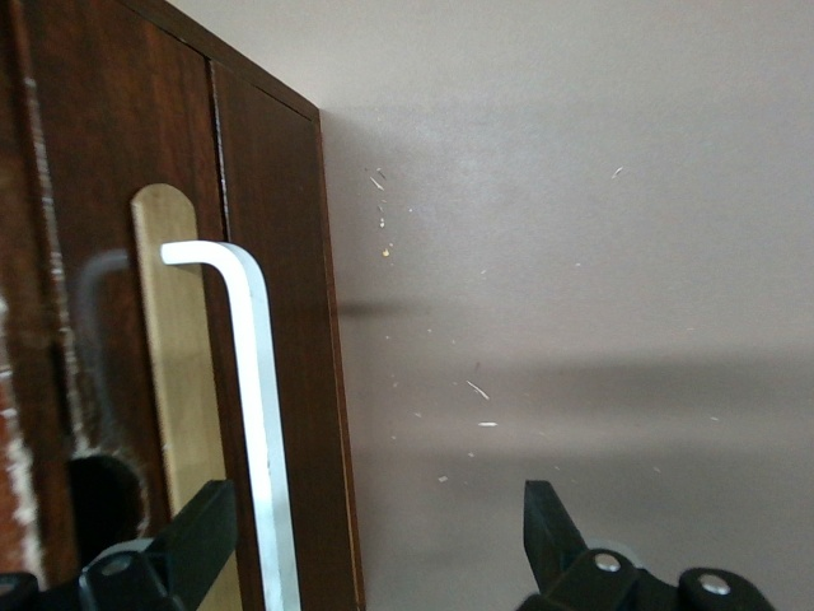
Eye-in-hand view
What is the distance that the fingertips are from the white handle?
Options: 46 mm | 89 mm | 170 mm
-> 89 mm
